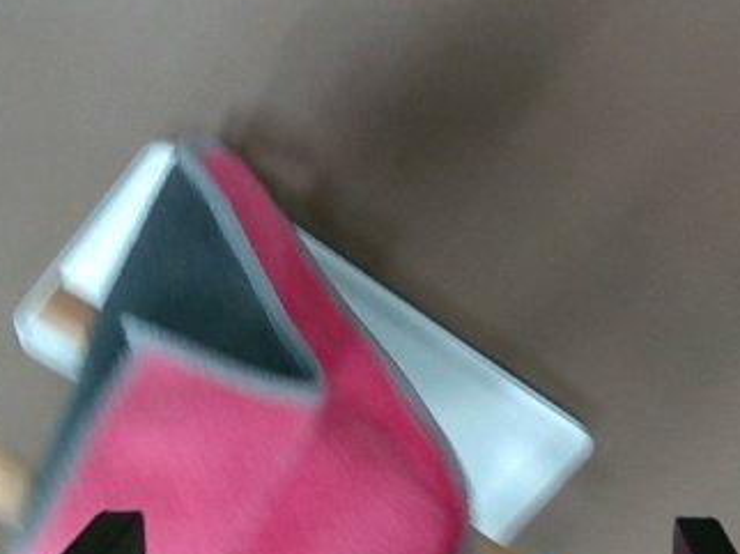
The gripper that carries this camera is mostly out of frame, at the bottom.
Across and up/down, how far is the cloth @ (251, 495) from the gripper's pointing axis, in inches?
Go 2.1 inches to the left and 1.3 inches down.
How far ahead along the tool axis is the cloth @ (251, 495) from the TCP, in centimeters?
9.1 centimeters along the approach axis.
